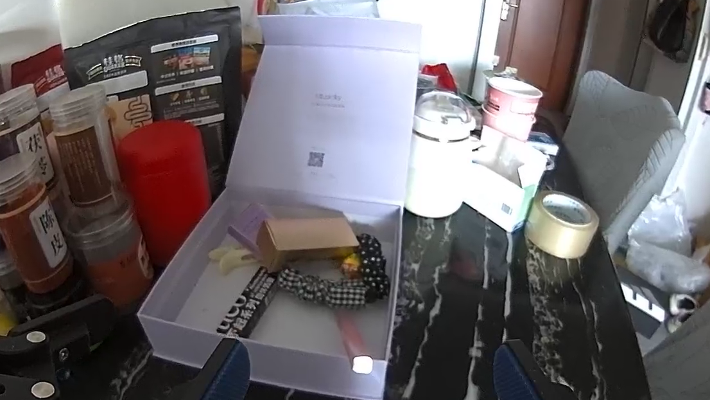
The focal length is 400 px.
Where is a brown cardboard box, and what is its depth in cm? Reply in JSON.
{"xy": [285, 240], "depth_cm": 38.5}
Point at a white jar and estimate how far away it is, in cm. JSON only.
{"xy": [442, 150], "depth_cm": 48.1}
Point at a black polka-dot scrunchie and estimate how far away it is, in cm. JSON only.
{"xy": [374, 286], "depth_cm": 38.5}
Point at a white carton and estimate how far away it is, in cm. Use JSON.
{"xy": [506, 170], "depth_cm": 53.5}
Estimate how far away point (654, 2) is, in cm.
194.4
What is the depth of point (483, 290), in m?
0.44
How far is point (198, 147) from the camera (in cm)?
38.9
